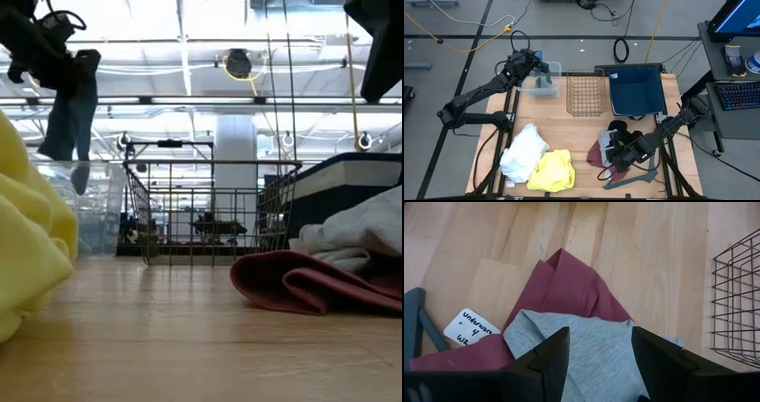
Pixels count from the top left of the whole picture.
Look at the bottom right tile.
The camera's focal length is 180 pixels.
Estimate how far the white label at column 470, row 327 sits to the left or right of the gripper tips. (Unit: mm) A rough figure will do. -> 134 to the left
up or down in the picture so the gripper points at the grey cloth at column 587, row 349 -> down
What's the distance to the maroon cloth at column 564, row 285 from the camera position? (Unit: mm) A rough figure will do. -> 216
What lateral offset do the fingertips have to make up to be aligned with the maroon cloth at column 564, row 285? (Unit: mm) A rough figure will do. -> 32 to the left
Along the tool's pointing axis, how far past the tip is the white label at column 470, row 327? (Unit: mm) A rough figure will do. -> 78
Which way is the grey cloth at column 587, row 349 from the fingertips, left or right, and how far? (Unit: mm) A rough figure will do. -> 6 to the left
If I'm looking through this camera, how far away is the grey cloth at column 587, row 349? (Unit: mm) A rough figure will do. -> 166
